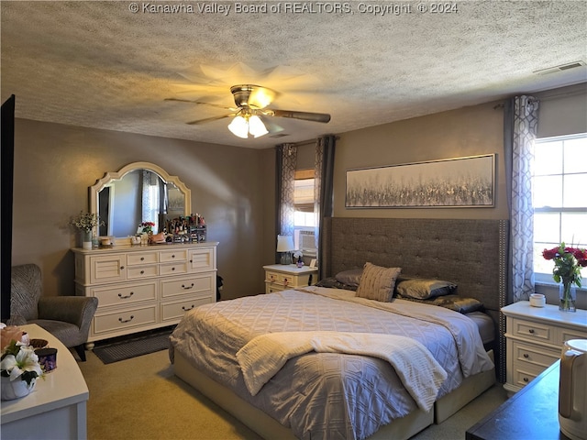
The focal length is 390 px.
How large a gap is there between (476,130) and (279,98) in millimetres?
1884

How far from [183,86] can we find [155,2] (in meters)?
1.26

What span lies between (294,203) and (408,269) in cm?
210

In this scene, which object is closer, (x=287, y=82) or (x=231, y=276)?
(x=287, y=82)

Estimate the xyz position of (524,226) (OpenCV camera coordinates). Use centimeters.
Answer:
(193, 6, 324)

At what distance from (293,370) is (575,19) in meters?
2.41

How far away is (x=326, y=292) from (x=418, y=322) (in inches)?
48.6

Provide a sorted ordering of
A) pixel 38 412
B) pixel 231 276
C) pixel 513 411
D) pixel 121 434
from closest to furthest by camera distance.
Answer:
pixel 513 411 → pixel 38 412 → pixel 121 434 → pixel 231 276

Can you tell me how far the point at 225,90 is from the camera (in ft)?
9.96

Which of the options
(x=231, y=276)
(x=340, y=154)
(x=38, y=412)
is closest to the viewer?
(x=38, y=412)

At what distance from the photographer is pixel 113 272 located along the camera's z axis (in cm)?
436

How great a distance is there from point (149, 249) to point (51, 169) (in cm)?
138

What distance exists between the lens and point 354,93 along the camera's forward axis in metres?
3.28

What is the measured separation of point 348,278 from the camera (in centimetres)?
416

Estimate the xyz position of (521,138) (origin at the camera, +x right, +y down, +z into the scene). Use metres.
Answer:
(1.92, -0.68, 3.26)

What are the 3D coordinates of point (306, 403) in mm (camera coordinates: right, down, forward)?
(73, 1012, 2131)

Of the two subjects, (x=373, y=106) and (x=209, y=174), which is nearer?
(x=373, y=106)

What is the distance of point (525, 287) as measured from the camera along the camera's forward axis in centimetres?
327

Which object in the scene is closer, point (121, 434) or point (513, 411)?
point (513, 411)

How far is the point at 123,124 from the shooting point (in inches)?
173

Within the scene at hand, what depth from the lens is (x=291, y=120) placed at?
4.18 meters

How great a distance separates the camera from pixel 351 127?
4621 millimetres

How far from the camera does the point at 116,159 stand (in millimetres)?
4766
